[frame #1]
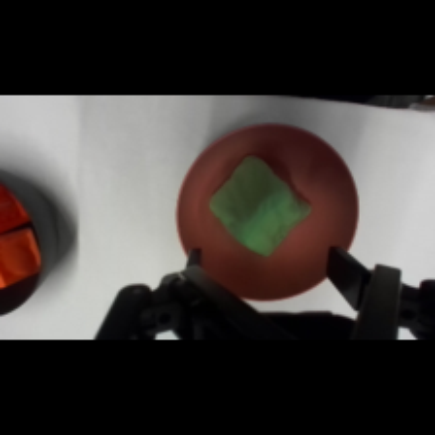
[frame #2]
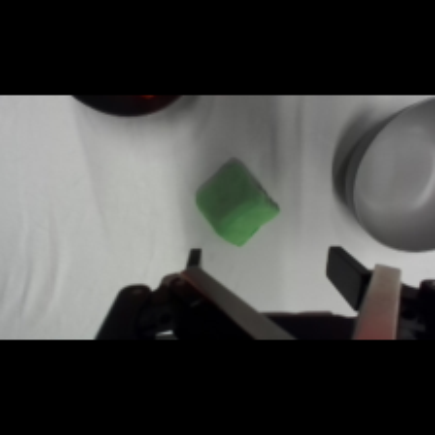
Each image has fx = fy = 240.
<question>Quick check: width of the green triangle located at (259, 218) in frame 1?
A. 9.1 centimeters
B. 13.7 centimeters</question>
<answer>A. 9.1 centimeters</answer>
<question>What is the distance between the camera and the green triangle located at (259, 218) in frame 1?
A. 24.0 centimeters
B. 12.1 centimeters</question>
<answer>A. 24.0 centimeters</answer>
